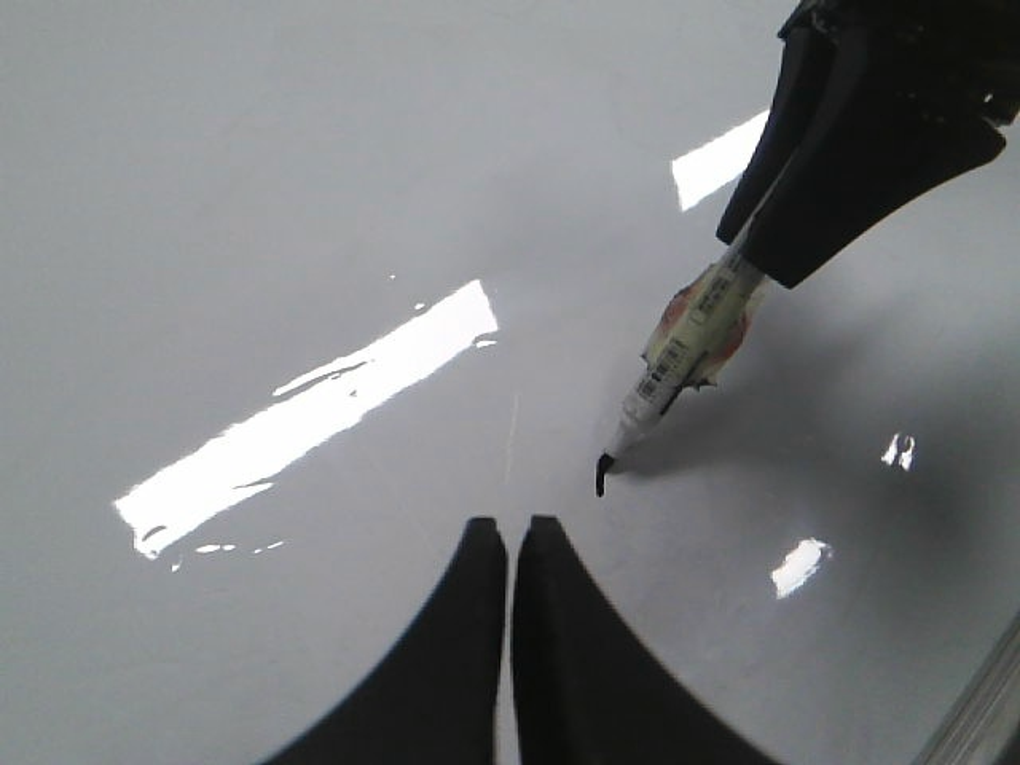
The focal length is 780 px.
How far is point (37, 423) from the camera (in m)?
0.244
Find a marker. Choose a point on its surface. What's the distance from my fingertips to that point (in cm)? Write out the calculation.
Where the fingertips would meet: pixel (508, 574), depth: about 11.6 cm
Marker: pixel (703, 325), depth: about 24.4 cm
Ahead = object depth - fingertip depth = 24.4 - 11.6 = 12.8 cm
Right of the fingertips: about 6.0 cm
Down from the fingertips: about -4.1 cm
Total distance = sqrt(ahead^2 + right^2 + down^2) = sqrt(12.8^2 + 6.0^2 + (-4.1)^2) = 14.7 cm
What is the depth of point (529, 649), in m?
0.090
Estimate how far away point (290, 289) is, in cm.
28.8
